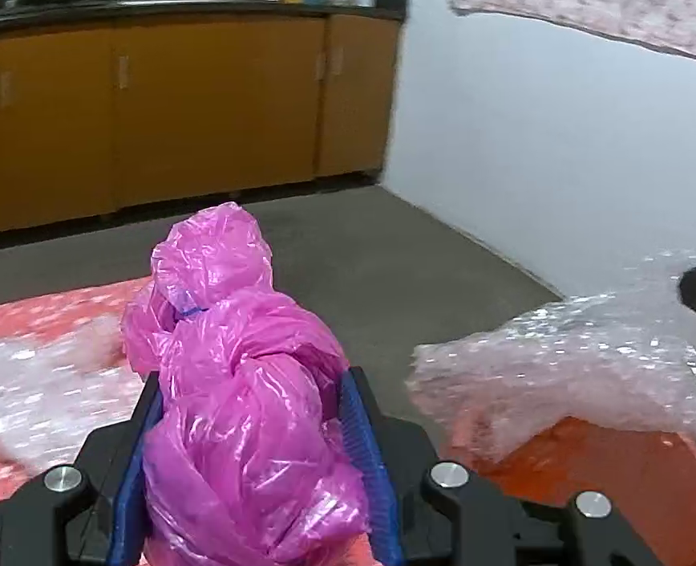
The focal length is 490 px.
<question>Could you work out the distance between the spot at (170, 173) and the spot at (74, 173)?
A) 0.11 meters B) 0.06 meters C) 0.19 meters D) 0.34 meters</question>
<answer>D</answer>
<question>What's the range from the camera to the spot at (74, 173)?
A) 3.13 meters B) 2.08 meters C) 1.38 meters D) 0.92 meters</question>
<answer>C</answer>
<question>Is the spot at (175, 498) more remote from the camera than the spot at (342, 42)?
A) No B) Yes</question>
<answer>A</answer>
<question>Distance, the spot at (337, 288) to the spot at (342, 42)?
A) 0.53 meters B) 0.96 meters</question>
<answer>B</answer>
